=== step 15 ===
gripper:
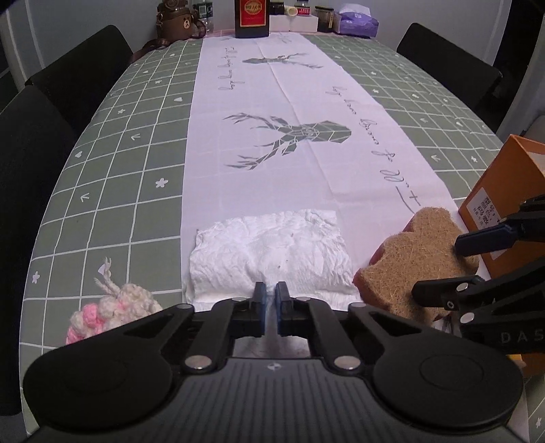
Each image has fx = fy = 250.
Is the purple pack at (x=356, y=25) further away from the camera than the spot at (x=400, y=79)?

Yep.

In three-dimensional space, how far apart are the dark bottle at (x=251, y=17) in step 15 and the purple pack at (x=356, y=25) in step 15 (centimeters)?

My estimate is 37.6 cm.

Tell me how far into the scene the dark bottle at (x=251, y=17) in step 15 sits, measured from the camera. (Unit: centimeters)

Roughly 51.5 cm.

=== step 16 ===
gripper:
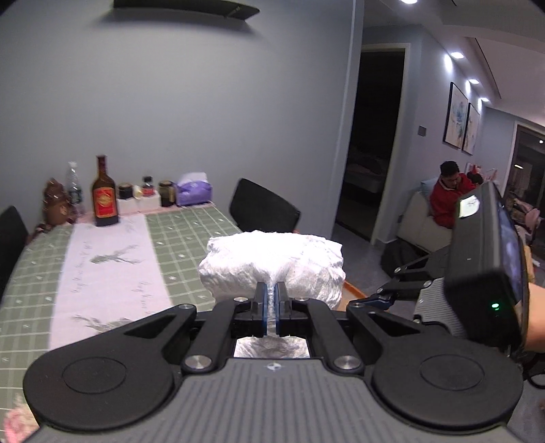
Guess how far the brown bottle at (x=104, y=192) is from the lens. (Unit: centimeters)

73.2 cm.

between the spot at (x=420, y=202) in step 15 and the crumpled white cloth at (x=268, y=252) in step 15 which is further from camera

The more distant is the spot at (x=420, y=202) in step 15.

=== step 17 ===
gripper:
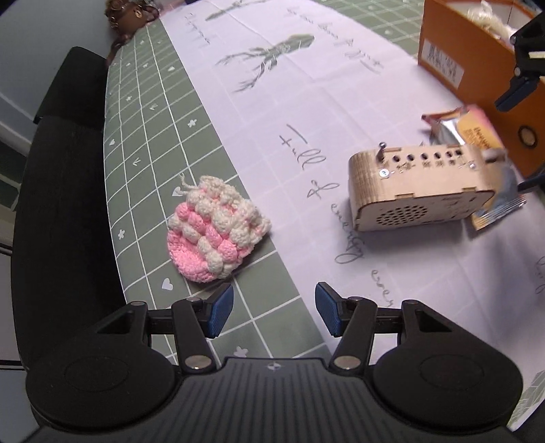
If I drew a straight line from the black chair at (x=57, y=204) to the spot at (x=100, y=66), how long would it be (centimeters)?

They're about 52.5 cm apart.

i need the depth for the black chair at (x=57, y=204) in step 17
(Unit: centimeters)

Somewhere near 26.4 cm.

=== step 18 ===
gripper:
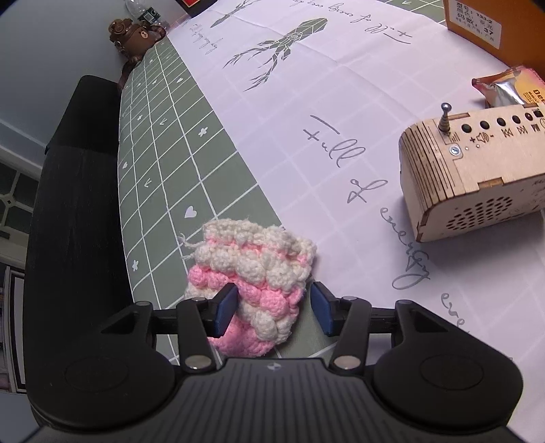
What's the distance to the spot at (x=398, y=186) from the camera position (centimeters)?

Estimated at 16.3 cm.

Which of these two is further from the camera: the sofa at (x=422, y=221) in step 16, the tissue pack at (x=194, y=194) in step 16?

It would be the sofa.

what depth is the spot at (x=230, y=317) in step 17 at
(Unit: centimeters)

Close to 22.7 cm.

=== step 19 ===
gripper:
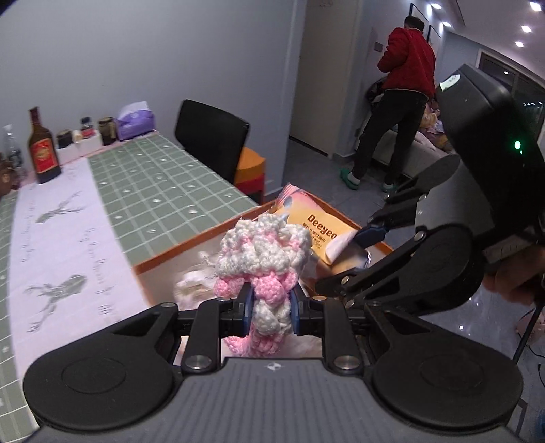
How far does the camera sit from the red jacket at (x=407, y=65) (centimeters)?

Its depth is about 134.2 cm.

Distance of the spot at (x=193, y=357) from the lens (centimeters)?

Looks like 6.1 cm.

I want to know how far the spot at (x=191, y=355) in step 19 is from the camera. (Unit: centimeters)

Somewhere near 6.2 cm.

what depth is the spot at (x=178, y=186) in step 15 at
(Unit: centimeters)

I'd estimate 24.1 cm.

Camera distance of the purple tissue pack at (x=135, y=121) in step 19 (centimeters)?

79.8 cm from the camera.

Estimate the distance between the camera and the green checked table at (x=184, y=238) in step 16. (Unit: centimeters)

The green checked table at (x=184, y=238) in step 16 sits about 77.4 cm away.

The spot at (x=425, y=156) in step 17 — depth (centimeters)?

The depth is 15.1 cm.

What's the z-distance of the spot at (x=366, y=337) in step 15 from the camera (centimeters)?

7.5 cm or so.

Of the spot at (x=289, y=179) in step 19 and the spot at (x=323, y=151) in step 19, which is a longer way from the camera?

The spot at (x=323, y=151) in step 19 is further away.

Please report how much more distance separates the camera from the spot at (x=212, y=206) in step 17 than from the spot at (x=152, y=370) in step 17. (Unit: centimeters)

16.5 cm behind.

